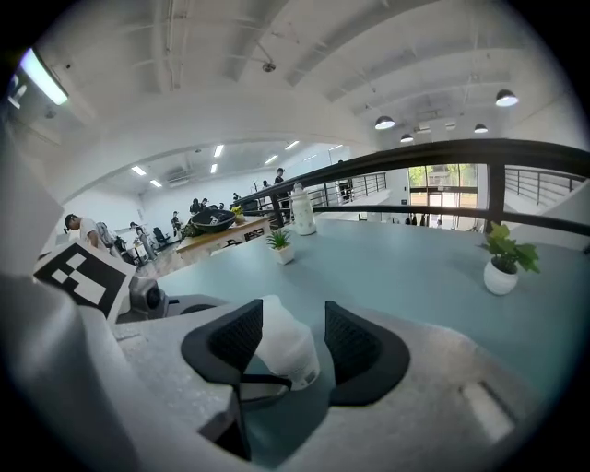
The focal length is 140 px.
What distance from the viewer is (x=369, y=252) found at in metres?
0.323

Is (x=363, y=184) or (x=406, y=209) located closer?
(x=406, y=209)

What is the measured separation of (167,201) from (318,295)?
7.289 m

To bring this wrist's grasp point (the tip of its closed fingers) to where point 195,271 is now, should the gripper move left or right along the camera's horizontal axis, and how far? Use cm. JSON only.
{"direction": "left", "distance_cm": 34.2}

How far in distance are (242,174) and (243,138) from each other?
11.575 ft

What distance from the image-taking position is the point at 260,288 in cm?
29.0

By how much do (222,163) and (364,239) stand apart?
6448mm

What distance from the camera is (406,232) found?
14.15 inches

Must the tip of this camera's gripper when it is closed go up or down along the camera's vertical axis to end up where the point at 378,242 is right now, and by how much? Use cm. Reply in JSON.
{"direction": "up", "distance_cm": 3.0}

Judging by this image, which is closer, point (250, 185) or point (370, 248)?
point (370, 248)

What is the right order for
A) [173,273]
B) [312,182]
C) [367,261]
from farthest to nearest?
[312,182] > [173,273] > [367,261]

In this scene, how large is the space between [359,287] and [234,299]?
249 millimetres

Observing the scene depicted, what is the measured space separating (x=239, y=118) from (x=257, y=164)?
11.817 feet

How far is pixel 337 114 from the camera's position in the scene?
3.728 metres

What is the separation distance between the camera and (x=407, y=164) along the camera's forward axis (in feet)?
1.307

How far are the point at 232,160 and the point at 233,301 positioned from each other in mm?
6458

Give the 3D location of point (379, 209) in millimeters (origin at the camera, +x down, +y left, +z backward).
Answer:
(-113, -395, -575)

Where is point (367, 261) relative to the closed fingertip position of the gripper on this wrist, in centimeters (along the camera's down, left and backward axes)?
(0.7, -17.4, -18.3)

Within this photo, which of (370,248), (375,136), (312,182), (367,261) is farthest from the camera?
(375,136)

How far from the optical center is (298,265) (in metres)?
0.345

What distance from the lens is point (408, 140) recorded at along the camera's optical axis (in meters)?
3.992

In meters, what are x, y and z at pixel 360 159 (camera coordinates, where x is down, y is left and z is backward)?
(-0.326, -0.297, -0.534)

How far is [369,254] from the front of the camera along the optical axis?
310mm

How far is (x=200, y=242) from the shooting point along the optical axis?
95.4 centimetres

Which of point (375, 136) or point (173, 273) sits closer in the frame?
point (173, 273)

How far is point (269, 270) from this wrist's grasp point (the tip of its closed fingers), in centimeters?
25.4

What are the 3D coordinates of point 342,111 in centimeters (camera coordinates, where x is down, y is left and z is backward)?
(-433.6, -174.1, -381.6)
